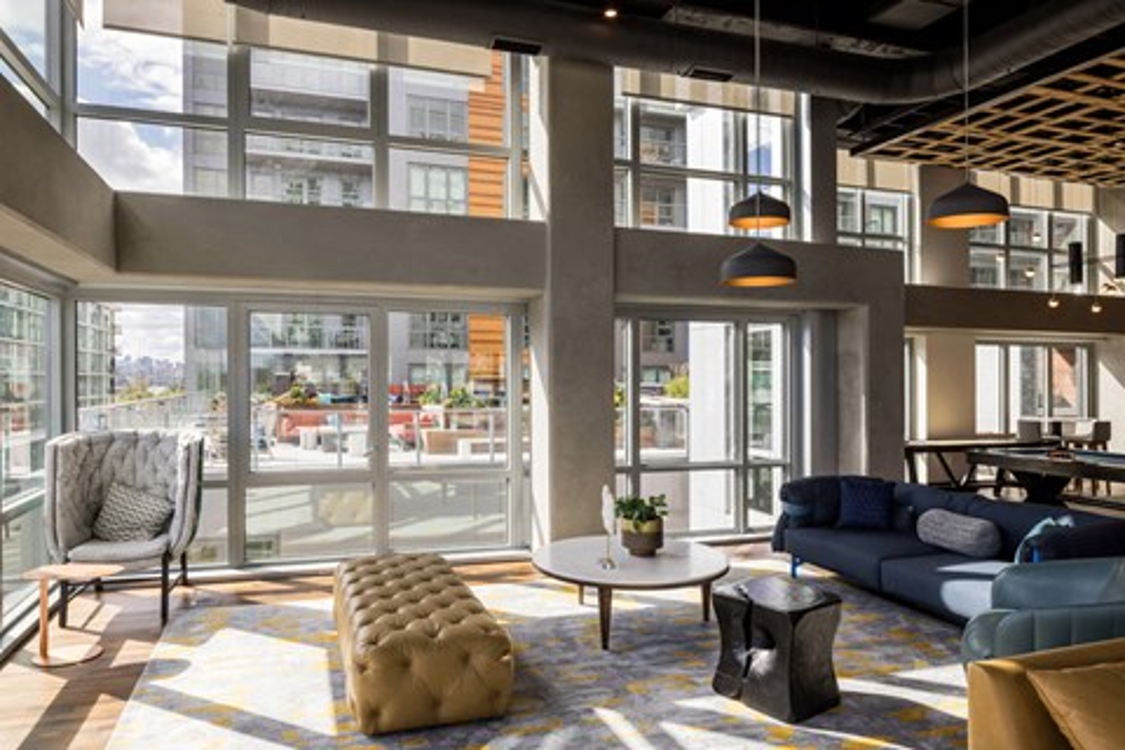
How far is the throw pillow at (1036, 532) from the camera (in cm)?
438.5
